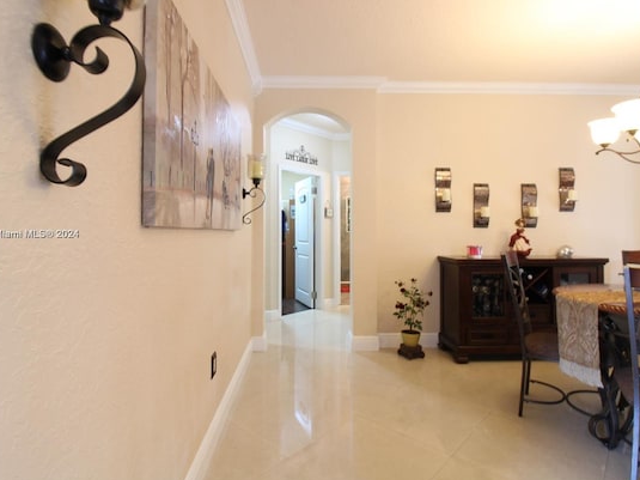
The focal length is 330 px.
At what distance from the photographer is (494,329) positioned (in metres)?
3.03

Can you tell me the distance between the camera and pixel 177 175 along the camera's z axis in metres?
1.11

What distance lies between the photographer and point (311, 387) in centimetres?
242

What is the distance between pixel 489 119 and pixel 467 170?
1.89ft

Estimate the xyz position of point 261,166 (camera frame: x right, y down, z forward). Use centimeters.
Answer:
(-47, -58, 262)

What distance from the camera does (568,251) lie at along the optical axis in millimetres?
3282

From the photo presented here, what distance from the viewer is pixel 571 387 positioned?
8.46 ft

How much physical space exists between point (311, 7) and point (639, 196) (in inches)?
144

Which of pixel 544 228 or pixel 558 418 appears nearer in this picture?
pixel 558 418

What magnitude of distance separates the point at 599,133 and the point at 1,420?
287cm

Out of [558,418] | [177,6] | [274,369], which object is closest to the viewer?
[177,6]

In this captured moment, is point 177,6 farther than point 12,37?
Yes

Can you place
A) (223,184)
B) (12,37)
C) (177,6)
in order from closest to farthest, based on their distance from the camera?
(12,37), (177,6), (223,184)

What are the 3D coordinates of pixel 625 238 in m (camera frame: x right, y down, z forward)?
(3.05, -0.01, 3.47)

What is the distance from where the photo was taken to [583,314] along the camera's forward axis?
5.63 feet

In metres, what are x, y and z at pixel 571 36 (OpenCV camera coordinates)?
(1.90, -1.54, 2.58)

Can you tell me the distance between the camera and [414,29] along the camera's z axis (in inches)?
96.8

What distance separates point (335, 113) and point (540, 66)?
185 cm

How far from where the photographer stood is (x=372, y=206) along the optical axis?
10.6ft

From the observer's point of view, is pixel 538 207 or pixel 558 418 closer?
pixel 558 418

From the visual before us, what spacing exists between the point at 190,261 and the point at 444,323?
8.91 ft

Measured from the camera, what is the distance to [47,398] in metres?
0.59

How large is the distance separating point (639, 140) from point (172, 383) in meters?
2.93
